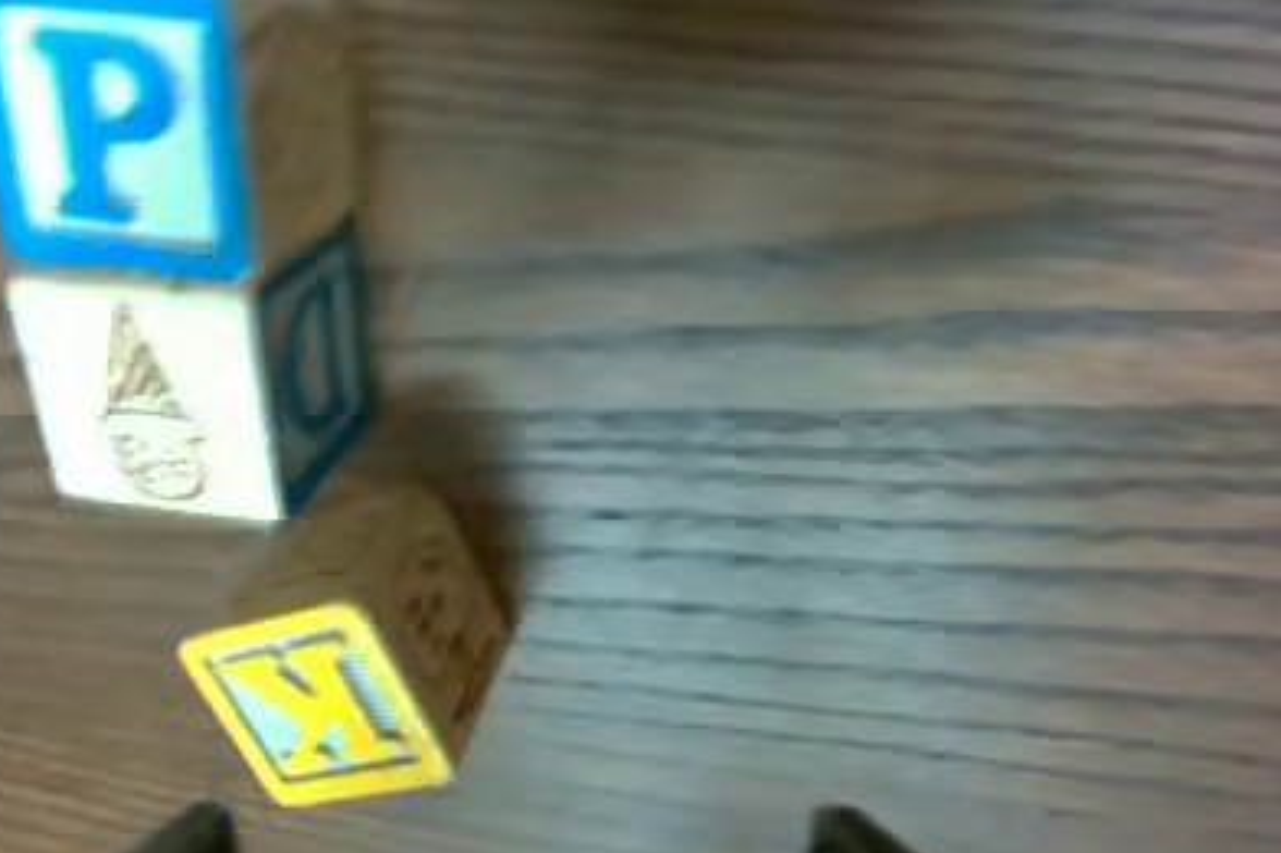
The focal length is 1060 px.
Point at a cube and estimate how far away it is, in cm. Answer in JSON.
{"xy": [348, 674], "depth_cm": 13.2}
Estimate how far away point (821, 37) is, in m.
0.112
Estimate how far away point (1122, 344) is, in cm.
12.0
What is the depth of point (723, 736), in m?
0.162
